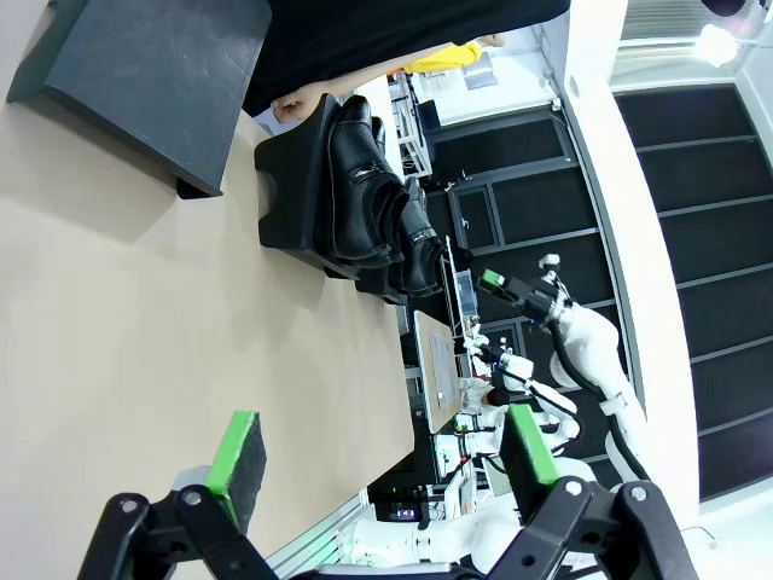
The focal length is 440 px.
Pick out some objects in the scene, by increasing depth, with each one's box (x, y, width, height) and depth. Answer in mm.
dark gray box: [7, 0, 264, 198]; 300 mm
black leather shoe: [327, 95, 75, 171]; 579 mm

